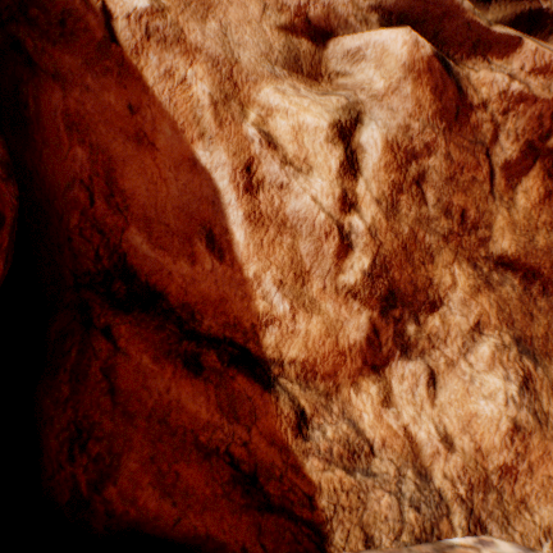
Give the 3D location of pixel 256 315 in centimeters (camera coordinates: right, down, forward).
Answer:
(-26, 51, 528)

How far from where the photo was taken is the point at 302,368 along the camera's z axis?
5.39 metres

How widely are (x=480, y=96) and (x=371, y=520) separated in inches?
247

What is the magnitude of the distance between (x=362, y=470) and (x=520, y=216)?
4587 mm

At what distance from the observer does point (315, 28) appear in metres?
6.15

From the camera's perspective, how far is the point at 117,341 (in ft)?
15.1

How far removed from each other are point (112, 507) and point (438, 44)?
7.51 metres

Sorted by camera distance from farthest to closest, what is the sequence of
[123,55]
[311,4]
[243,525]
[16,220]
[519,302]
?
[519,302] → [311,4] → [123,55] → [243,525] → [16,220]

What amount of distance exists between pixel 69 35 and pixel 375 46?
4.03 m

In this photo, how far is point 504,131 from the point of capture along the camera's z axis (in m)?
6.32

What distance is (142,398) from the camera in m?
4.56

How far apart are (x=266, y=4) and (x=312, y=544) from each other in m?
7.33

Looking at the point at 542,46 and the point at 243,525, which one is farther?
the point at 542,46

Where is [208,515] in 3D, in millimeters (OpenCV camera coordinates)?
(-759, 2644, 4528)

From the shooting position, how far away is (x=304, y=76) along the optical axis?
20.1ft

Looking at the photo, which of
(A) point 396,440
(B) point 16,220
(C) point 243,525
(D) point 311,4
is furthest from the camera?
(D) point 311,4

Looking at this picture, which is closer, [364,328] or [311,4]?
[364,328]

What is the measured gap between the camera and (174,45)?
532 centimetres

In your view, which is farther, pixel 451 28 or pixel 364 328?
pixel 451 28

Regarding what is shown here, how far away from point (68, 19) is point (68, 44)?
12.4 inches

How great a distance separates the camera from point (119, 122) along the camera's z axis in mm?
5084

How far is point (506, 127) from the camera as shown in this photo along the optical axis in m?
6.31

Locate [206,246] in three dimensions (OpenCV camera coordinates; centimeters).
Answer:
(-90, -38, 526)
